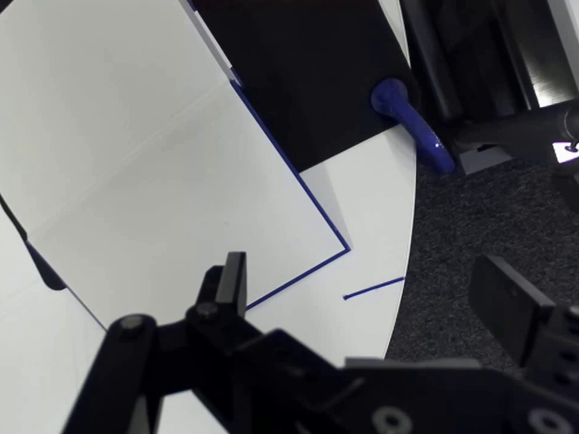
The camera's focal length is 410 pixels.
[request] What's the z-distance of pixel [202, 231] from the camera? A rough figure will do. Reply in plain English.
[reply] The camera sees pixel [202, 231] at a depth of 38 cm.
[request] What's the z-distance of pixel [461, 84] from the camera? A rough figure will do. Reply in plain English.
[reply] The camera sees pixel [461, 84] at a depth of 92 cm.
[request] What's the z-distance of pixel [109, 18] from the camera? A rough figure will do. Reply in plain English.
[reply] The camera sees pixel [109, 18] at a depth of 35 cm.
[request] What's the z-distance of pixel [143, 18] from the camera? A rough figure will do. Reply in plain English.
[reply] The camera sees pixel [143, 18] at a depth of 34 cm.
[request] What's the z-distance of pixel [253, 243] from the camera? A rough figure will do. Reply in plain English.
[reply] The camera sees pixel [253, 243] at a depth of 38 cm.
[request] What's the z-distance of pixel [14, 342] from the camera? A rough figure will do. Reply in plain English.
[reply] The camera sees pixel [14, 342] at a depth of 48 cm.
[request] I'm wondering how far pixel [419, 257] is from pixel [14, 342]. A rough figure will do. Reply in plain English.
[reply] Between pixel [14, 342] and pixel [419, 257], the distance is 90 cm.
[request] What's the depth to pixel [419, 257]? A rough figure will do. Reply in plain English.
[reply] The distance from the camera to pixel [419, 257] is 108 cm.
